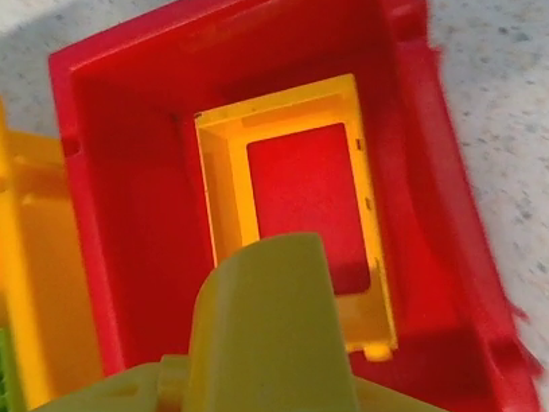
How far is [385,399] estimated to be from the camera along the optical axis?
7.8 centimetres

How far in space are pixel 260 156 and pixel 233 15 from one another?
79mm

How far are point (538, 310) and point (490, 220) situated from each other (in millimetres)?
38

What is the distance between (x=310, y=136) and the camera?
22.7 cm

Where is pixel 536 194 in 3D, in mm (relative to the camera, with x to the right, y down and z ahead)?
(99, -4, 208)

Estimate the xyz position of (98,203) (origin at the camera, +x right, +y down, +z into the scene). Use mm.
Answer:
(-58, -1, 170)

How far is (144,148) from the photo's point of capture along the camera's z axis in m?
0.21

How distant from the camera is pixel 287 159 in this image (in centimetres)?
23.0

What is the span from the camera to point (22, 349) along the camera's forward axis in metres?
0.17

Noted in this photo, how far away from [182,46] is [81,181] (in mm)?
56

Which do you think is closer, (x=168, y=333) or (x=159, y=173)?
(x=168, y=333)

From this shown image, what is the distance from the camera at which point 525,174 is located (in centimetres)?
20.9

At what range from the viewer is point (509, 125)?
0.21 meters

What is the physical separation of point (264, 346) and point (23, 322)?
0.14 meters

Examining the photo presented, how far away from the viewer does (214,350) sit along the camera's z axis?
0.07 metres

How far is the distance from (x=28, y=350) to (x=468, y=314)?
140mm

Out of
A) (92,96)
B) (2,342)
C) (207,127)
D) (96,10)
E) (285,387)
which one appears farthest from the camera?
(96,10)

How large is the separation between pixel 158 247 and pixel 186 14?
0.278 feet

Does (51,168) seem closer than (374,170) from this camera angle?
Yes

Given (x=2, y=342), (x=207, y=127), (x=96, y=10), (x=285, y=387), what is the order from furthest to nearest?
(x=96, y=10)
(x=2, y=342)
(x=207, y=127)
(x=285, y=387)

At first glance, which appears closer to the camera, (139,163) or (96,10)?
(139,163)

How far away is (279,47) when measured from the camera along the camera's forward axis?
0.19 metres

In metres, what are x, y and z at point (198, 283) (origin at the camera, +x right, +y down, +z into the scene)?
(-0.032, 0.033, 0.221)
